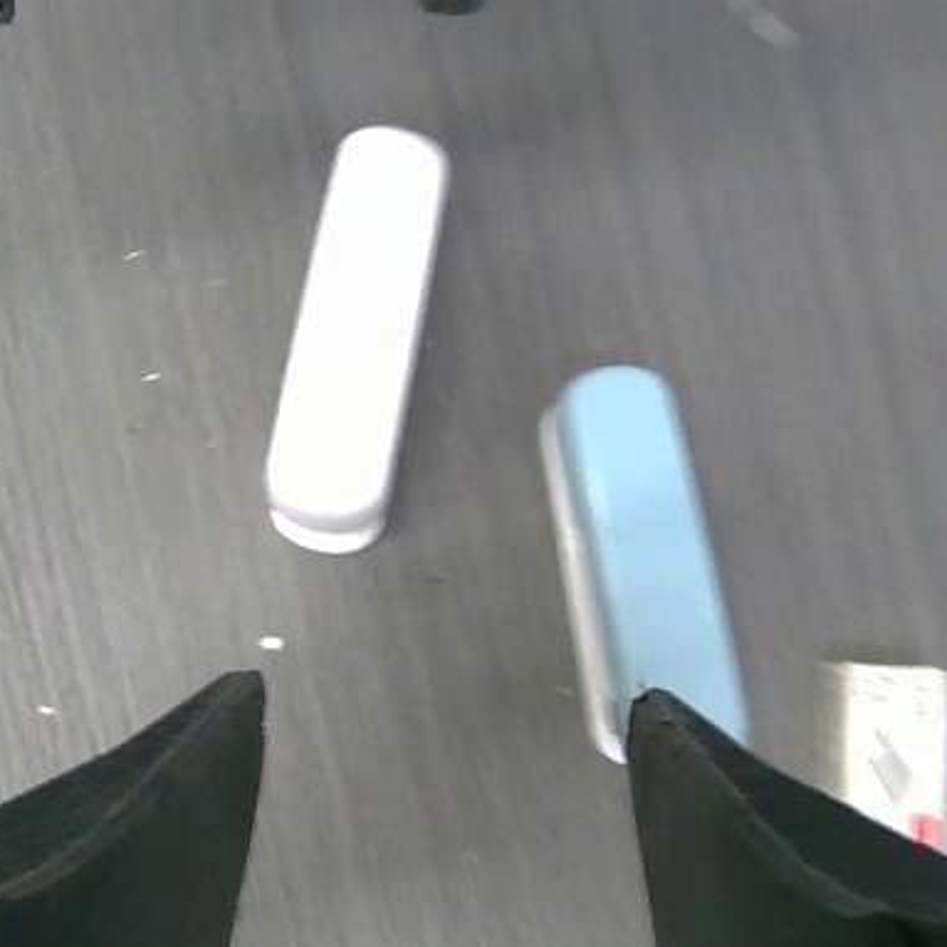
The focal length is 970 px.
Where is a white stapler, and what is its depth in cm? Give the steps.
Pixel: (359, 339)
Edge pixels: (295, 327), (418, 352)
Apparent size = √((418 − 295)² + (352 − 327)²) = 126 px
True size ≈ 2.9 cm
Depth = focal length × true size ÷ apparent size = 970 × 2.9 ÷ 126 = 22.3 cm
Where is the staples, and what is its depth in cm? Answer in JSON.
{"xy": [886, 747], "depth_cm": 27.1}
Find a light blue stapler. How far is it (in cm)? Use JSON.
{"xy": [649, 550], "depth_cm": 23.7}
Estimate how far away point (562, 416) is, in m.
0.249
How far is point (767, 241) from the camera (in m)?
0.291
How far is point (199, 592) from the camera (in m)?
0.266
